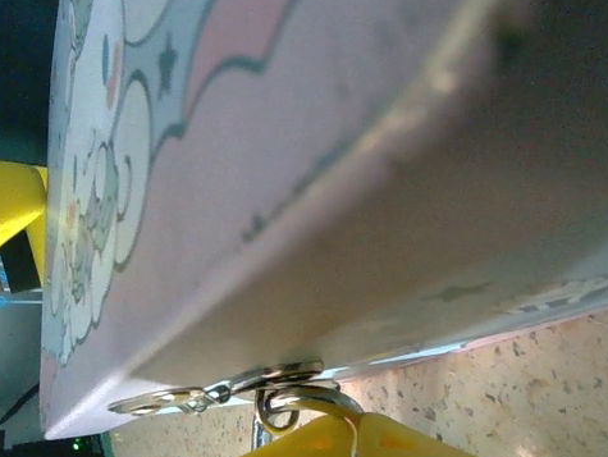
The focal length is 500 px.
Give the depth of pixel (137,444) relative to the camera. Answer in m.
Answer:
Approximately 0.351 m.
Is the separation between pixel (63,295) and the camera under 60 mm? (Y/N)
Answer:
N.
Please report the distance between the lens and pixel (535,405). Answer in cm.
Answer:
Approximately 9.0 cm.
